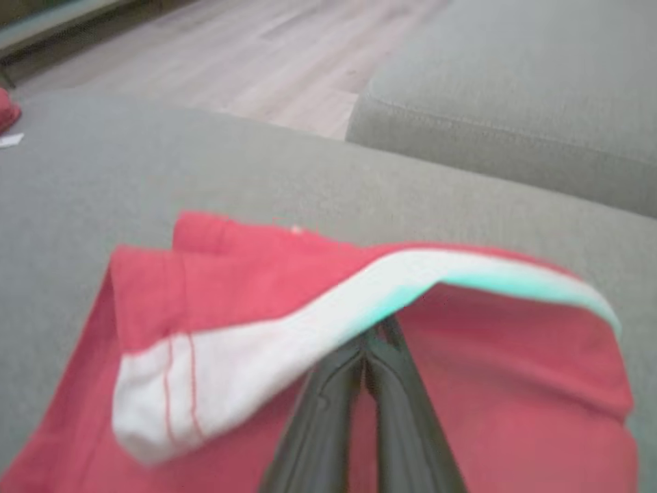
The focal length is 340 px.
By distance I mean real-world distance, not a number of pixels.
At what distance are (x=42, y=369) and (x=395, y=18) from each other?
1.839m

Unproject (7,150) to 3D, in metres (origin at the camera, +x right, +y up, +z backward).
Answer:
(-0.304, 0.090, -0.343)

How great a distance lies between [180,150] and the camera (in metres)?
0.295

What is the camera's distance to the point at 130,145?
0.312m

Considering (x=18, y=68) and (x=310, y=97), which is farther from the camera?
(x=18, y=68)

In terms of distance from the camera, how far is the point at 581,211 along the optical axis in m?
0.200

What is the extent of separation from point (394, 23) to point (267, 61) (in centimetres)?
61.0

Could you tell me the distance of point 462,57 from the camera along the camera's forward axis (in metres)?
0.411

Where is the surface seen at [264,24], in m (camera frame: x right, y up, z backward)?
(-0.299, 1.048, -1.700)

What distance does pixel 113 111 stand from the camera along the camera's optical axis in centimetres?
37.2

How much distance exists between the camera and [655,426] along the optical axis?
4.37 inches

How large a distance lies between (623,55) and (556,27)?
0.317 ft

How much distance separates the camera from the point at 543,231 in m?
0.189

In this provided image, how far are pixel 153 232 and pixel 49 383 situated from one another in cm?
9.8

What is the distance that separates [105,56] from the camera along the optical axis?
1.682 m

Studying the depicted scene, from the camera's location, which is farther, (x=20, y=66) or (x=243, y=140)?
(x=20, y=66)

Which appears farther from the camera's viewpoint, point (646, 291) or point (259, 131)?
point (259, 131)
